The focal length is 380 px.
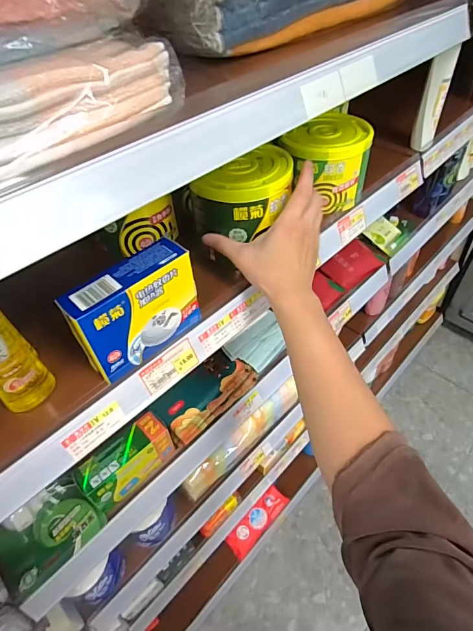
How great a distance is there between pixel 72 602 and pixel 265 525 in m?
0.820

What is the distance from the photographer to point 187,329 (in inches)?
17.75

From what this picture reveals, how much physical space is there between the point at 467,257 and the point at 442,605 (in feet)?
6.198

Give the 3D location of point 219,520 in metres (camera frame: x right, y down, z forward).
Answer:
(-0.045, 0.556, 1.039)

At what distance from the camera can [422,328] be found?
2.101 m

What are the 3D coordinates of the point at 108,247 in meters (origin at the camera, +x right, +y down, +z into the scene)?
(-0.187, -0.100, 0.559)

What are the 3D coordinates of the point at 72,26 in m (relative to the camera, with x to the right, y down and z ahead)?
(-0.117, -0.205, 0.272)

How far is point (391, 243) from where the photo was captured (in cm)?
93.0

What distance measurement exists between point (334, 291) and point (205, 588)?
3.784 ft

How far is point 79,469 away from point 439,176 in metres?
1.012

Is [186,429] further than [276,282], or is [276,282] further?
[186,429]

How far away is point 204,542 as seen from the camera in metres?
1.037

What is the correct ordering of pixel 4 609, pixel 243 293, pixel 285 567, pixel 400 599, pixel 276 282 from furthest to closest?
1. pixel 285 567
2. pixel 4 609
3. pixel 243 293
4. pixel 276 282
5. pixel 400 599

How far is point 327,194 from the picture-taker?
0.582m

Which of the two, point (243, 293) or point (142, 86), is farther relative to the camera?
point (243, 293)

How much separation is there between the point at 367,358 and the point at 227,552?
865 millimetres

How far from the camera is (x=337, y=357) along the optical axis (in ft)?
1.352

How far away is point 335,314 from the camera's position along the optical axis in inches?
32.08

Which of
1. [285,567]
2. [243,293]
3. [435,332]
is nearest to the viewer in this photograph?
[243,293]

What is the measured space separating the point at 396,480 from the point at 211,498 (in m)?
0.619

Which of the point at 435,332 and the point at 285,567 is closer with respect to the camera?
the point at 285,567

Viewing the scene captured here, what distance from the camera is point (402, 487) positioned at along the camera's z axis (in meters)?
0.332

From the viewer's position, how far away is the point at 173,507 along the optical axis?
2.622ft
